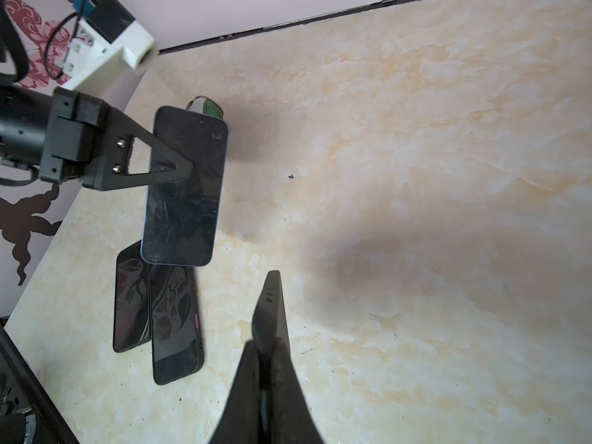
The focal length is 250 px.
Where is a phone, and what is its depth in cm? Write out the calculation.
Pixel: (130, 329)
Opposite edges: (131, 245), (131, 347)
Apparent size = 347 − 245 = 102 px
Real size ≈ 15.0 cm
Depth = focal length × real size ÷ apparent size = 250 × 15.0 ÷ 102 = 36.8 cm
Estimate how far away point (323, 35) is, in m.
0.423
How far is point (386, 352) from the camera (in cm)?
22.9
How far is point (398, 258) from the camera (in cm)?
25.2
